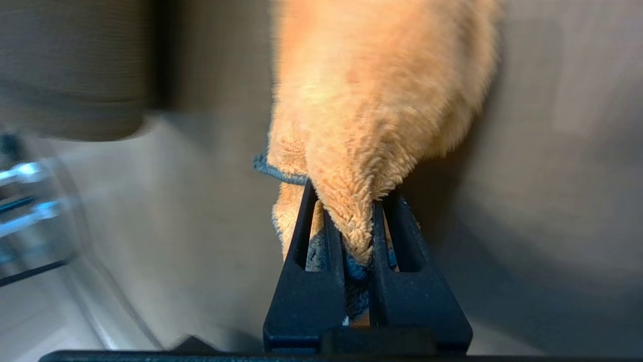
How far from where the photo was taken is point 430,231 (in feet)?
0.50

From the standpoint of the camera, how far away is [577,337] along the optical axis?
0.419 ft

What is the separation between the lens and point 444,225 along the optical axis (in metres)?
0.15

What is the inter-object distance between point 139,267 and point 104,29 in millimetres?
517

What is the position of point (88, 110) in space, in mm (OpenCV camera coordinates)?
(-136, -43, 187)

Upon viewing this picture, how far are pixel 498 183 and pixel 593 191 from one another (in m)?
0.03

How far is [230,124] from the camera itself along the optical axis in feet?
0.71

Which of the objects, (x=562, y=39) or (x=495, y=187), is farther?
(x=495, y=187)

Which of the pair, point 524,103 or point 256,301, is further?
point 256,301

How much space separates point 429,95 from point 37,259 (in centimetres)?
191.4

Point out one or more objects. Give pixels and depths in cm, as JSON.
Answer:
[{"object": "cloth", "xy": [382, 100], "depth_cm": 9.3}, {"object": "floor", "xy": [552, 176], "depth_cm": 10.9}]

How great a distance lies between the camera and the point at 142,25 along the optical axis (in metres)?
0.18

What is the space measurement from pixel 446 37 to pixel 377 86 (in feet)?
0.08

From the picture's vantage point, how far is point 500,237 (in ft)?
0.43

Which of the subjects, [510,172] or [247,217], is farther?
[247,217]

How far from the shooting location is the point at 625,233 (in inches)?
4.05

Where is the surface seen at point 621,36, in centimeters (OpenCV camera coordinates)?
(8.0, -3.9, 8.5)

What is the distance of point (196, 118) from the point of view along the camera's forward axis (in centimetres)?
23.8
